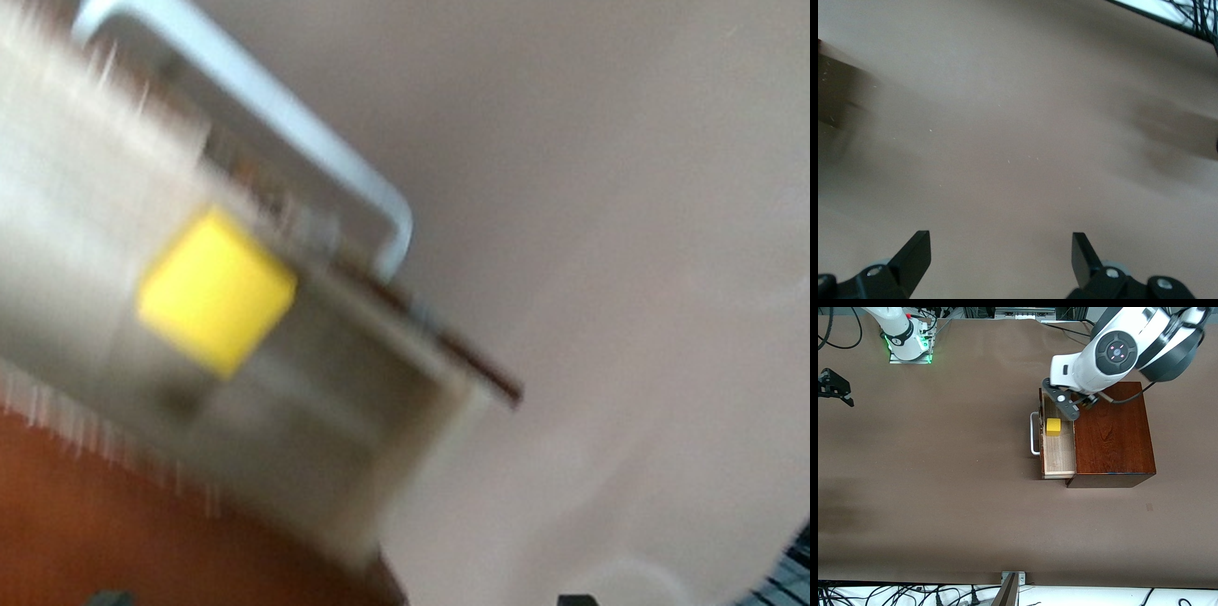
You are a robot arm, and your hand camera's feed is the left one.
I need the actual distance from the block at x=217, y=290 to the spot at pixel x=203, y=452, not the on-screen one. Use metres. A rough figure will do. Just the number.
0.10

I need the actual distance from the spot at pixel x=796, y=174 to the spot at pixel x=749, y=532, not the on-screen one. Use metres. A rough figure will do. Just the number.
0.35

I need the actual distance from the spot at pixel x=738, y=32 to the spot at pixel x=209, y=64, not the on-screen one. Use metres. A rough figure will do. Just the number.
0.43

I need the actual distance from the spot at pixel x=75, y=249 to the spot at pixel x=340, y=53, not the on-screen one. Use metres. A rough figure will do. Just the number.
0.23

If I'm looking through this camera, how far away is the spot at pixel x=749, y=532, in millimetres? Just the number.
718

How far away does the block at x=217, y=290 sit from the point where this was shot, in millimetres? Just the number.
303

